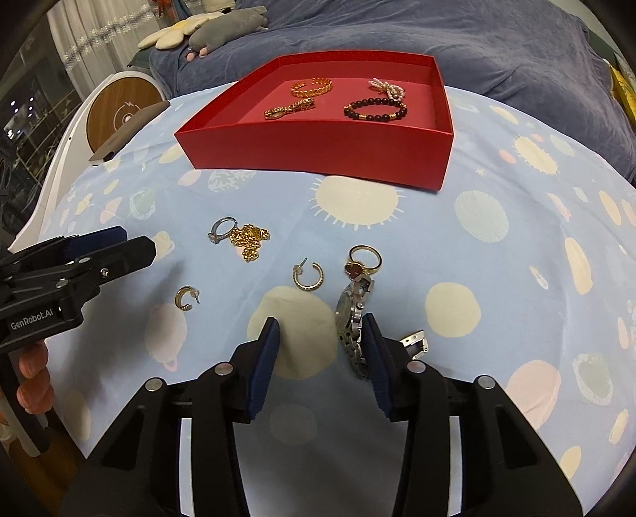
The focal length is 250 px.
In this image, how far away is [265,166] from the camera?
19.5 centimetres

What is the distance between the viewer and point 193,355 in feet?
0.415

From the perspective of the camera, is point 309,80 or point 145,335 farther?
point 309,80

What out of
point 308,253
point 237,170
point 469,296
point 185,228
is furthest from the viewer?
point 237,170

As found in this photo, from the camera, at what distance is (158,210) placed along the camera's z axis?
20.3 centimetres

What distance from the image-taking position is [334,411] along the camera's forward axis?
0.337 feet

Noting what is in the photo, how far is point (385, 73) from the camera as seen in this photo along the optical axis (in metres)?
0.268

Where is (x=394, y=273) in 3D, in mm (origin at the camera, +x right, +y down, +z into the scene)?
(44, 9, 137)

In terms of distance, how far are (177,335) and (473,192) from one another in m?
0.236

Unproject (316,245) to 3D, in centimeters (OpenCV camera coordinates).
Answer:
(-0.1, -0.8, 15.4)

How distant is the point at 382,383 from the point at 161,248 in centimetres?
19.1

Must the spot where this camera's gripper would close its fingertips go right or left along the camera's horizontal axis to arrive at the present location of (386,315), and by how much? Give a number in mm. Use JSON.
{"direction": "right", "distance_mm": 35}

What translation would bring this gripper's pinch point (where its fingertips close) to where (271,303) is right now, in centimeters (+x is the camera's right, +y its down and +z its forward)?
(-2.8, -1.1, 0.8)

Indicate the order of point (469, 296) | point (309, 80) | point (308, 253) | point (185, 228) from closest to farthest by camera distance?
point (469, 296), point (308, 253), point (185, 228), point (309, 80)

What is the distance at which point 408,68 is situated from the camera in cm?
24.8

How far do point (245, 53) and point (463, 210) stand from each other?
0.991 meters

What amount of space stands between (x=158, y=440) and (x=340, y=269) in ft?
0.404

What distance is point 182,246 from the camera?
0.172 metres

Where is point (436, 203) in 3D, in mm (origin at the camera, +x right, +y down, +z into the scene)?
(84, -39, 158)

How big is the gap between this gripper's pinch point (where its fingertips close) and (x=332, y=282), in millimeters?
26

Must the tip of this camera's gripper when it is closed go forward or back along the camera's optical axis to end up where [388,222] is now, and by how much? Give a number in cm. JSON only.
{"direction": "forward", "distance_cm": 2.6}

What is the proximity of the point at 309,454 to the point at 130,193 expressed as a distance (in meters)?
0.328

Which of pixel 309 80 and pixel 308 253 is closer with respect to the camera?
pixel 308 253

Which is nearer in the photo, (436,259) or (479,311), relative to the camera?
(479,311)

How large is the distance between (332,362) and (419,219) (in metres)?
0.106

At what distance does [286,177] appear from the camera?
19.1 centimetres

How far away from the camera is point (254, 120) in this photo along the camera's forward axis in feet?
0.849
